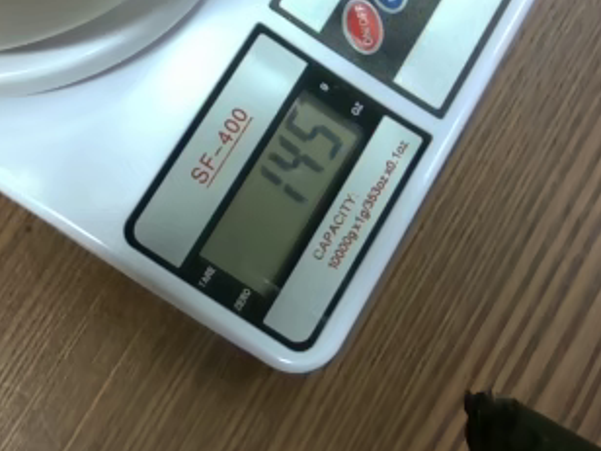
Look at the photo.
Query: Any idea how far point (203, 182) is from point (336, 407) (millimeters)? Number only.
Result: 71
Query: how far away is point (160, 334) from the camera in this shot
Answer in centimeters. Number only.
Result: 17.2
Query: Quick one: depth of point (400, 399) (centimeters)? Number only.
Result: 18.2
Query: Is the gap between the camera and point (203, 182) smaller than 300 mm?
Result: Yep.
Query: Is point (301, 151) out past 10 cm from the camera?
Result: Yep.
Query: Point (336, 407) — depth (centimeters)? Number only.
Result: 17.8
